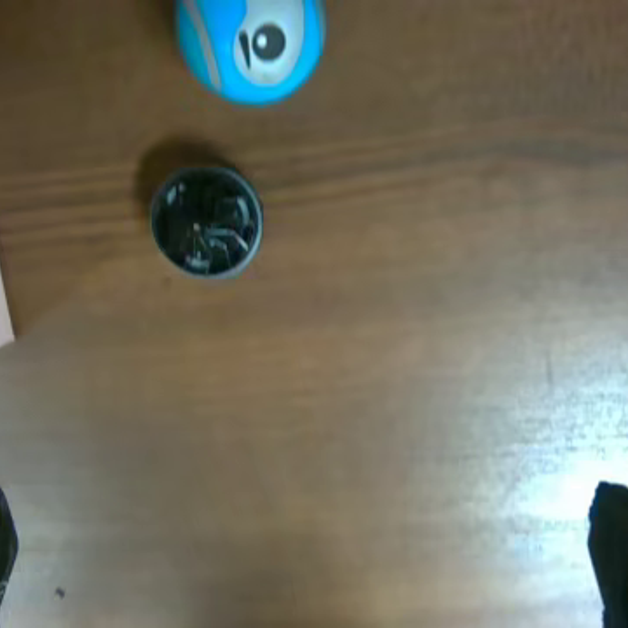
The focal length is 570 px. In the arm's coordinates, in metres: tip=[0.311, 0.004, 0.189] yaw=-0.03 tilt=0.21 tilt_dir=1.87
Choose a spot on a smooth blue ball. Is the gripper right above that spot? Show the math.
Smooth blue ball: at (250, 40)
Where the gripper would land: (315, 290)
Offset right in the image ≈ -0.023 m
Offset up in the image ≈ 0.104 m
Image right, in the arm's axes = (cos(yaw), sin(yaw)) = (cos(-0.03), sin(-0.03)) = (1.000, -0.030)
Image up, in the arm's axes = (-sin(yaw), cos(yaw)) = (0.030, 1.000)
Move = offset right · image right + offset up · image up = -0.023 · (1.000, -0.030) + 0.104 · (0.030, 1.000) = (-0.020, 0.105) m
Goal = tip + move = (0.311, 0.004) + (-0.020, 0.105) = (0.291, 0.109) m
Length of the move = √((-0.020)² + 0.105²) = 0.107 m
Lined up (within 0.02 m)? 0.107 ≥ 0.02, so no
